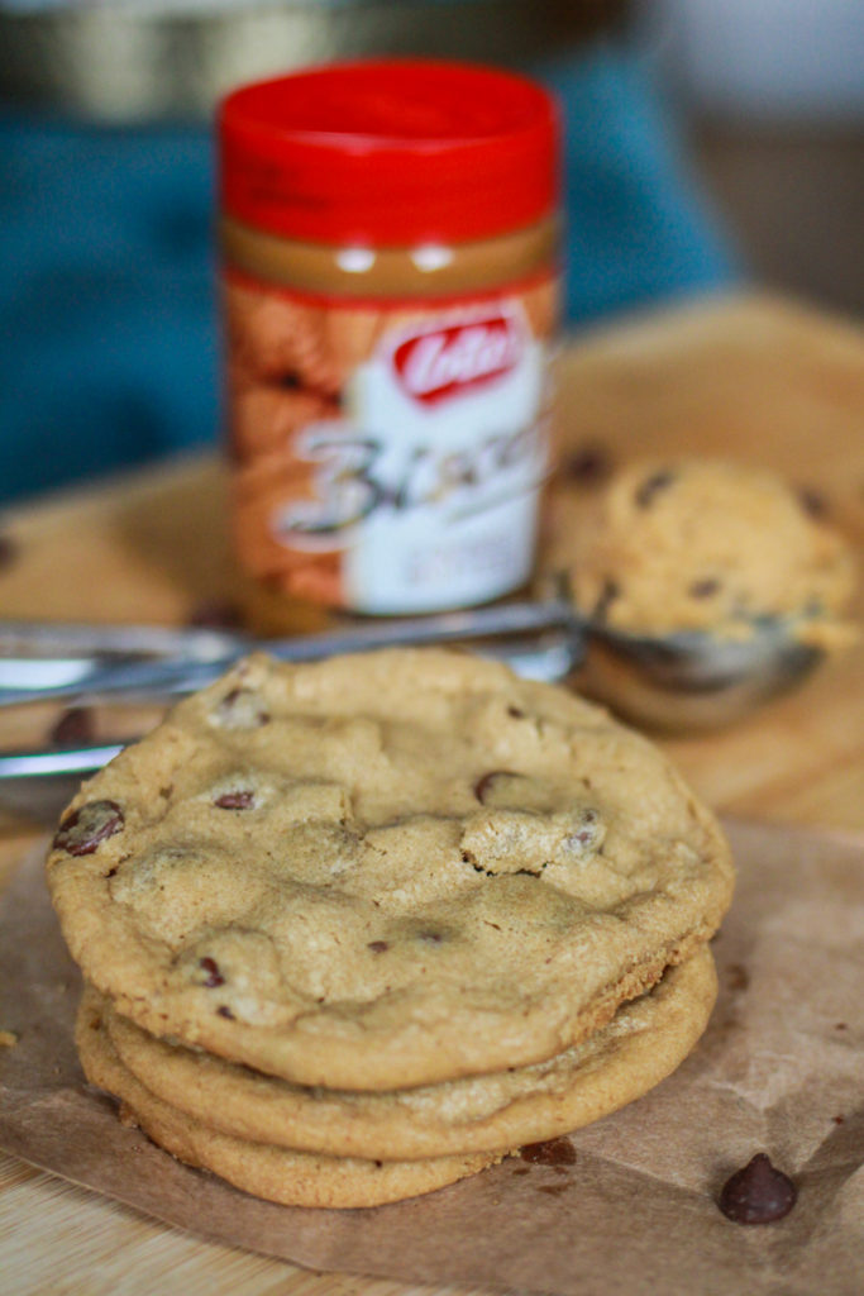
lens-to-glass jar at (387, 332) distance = 16.6 in
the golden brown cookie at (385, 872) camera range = 13.9 in
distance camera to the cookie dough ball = 17.6 in
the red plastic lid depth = 16.0 in
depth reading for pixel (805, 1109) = 14.1 in
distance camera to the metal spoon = 17.5 in
